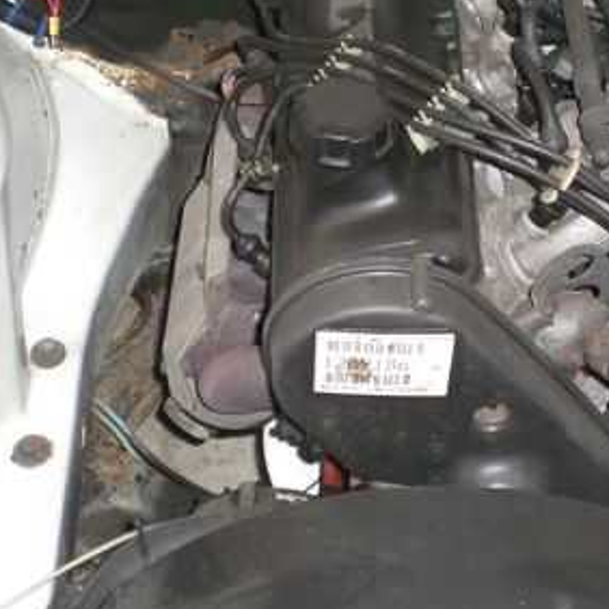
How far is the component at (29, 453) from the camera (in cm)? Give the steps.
Endpoints: (11, 451), (53, 451)
Physical span ≈ 3.0 cm
Span in pixels = 53 − 11 = 42 px
Focal length ≈ 1520 px
Distance = focal length × physical span / span in pixels = 1520 × 3.0 / 42 = 108.6 cm
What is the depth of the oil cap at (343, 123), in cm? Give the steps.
Endpoints: (289, 129), (398, 129)
Physical span ≈ 7.5 cm
Span in pixels = 398 − 289 = 109 px
Distance = focal length × physical span / span in pixels = 1520 × 7.5 / 109 = 104.6 cm
